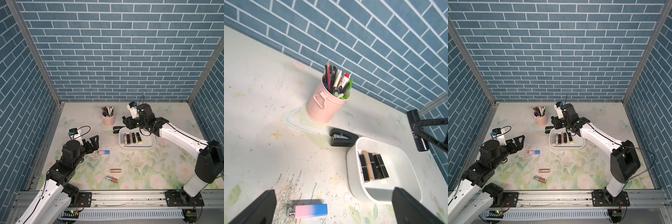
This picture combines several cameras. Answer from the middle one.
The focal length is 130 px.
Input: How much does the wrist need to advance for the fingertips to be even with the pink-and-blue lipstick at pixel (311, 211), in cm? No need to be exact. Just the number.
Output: 9
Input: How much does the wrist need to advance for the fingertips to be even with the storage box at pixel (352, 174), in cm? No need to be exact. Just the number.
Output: 17
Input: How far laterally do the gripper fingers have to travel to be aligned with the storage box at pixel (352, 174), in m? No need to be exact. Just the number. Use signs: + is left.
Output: -0.05
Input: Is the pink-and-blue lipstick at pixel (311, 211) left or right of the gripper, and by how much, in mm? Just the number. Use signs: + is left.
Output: 44
